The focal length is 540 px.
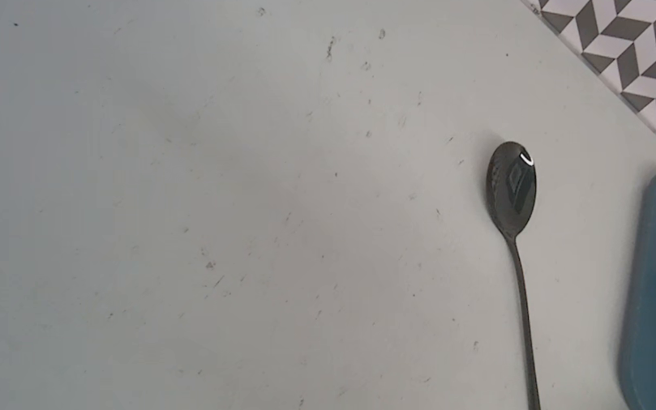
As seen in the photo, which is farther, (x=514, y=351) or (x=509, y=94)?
(x=509, y=94)

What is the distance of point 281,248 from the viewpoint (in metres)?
0.275

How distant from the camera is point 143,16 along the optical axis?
1.005 feet

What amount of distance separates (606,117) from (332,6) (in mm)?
240

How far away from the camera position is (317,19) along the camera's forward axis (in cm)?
35.3

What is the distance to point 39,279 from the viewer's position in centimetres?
23.1

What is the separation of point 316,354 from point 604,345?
20.1 cm

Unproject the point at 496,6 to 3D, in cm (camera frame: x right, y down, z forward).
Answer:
(13.3, -14.1, 42.4)

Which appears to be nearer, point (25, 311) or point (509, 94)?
point (25, 311)

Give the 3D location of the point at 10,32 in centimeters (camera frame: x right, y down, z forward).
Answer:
(-13.7, -6.9, 27.6)

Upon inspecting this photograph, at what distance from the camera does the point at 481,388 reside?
0.920ft

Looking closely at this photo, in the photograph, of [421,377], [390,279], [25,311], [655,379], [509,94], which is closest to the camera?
[25,311]

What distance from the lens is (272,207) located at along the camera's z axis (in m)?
0.283

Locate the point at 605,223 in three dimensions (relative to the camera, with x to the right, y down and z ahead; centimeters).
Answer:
(20.8, 1.3, 38.2)

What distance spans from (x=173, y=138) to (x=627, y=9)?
0.365m

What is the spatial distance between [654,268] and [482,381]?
0.620ft

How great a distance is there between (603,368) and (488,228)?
113 mm

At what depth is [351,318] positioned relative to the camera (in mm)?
272

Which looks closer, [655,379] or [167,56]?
[167,56]

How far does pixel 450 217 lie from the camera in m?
0.325

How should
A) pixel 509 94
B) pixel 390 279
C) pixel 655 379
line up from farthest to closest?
pixel 509 94 > pixel 655 379 > pixel 390 279

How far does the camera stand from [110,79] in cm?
28.3

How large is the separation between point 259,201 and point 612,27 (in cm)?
34.0
